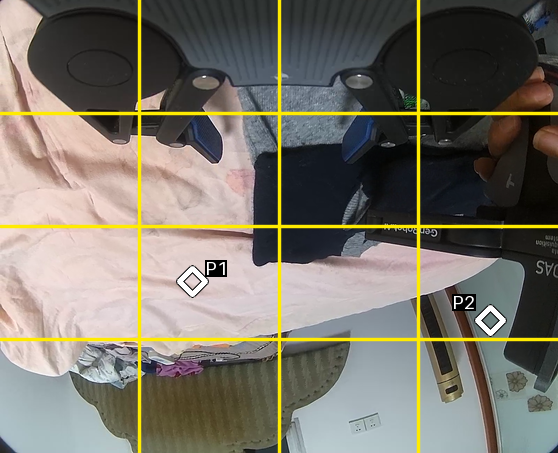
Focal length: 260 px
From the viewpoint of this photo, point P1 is 33 centimeters away.
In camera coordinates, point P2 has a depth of 105 centimeters.
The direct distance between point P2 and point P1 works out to 156 centimeters.
